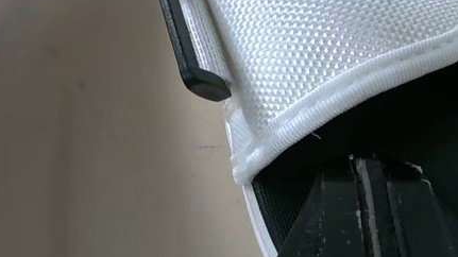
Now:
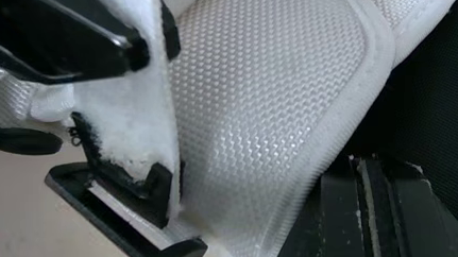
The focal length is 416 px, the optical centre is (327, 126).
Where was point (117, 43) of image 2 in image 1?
moved
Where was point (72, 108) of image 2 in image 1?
moved
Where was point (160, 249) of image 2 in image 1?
moved
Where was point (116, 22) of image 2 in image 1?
moved
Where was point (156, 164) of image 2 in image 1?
moved
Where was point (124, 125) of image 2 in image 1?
moved
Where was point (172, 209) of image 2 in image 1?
moved
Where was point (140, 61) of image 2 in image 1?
moved
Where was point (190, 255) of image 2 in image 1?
moved
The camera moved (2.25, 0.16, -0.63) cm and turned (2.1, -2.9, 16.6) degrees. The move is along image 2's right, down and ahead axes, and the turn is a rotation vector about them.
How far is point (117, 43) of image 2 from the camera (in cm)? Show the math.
Same point in image 1: it moved, so can't triangulate
Depth ~ 5.8 cm
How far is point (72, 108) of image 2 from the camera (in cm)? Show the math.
Same point in image 1: it moved, so can't triangulate
Depth ~ 8.6 cm
